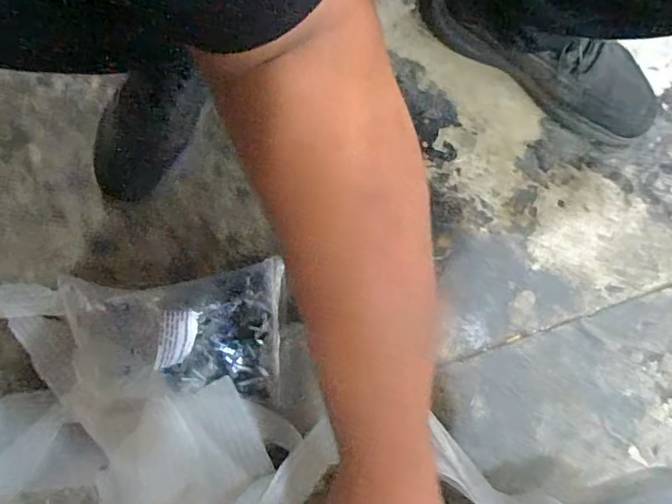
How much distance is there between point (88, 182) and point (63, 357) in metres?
0.205

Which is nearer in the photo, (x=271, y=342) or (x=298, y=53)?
(x=298, y=53)

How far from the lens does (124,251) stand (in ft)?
1.849

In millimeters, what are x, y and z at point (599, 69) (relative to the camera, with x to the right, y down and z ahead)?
(292, -202, 575)

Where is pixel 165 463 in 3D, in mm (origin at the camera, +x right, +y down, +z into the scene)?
(-152, 188, 445)

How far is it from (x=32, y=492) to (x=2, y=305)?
7.94 inches

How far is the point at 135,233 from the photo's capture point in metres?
0.566

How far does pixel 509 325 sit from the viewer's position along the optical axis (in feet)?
1.839

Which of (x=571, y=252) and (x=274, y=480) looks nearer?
(x=274, y=480)

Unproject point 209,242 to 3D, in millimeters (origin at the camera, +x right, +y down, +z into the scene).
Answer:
(-146, -11, 576)

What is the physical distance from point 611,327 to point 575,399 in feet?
0.283

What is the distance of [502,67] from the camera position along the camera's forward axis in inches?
24.38

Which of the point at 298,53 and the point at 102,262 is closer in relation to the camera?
the point at 298,53

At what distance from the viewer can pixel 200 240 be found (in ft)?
1.891

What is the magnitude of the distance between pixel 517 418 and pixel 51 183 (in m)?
0.587

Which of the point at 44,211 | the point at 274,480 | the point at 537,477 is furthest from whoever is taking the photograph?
the point at 44,211

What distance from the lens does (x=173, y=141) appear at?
56.7 centimetres

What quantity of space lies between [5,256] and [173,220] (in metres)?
0.198

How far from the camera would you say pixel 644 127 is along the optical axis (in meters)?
0.584

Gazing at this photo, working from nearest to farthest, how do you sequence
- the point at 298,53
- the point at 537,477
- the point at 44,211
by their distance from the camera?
the point at 298,53 < the point at 537,477 < the point at 44,211

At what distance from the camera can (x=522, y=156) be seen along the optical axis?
60.9cm

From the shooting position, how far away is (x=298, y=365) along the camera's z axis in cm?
54.1

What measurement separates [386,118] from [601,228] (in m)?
0.428
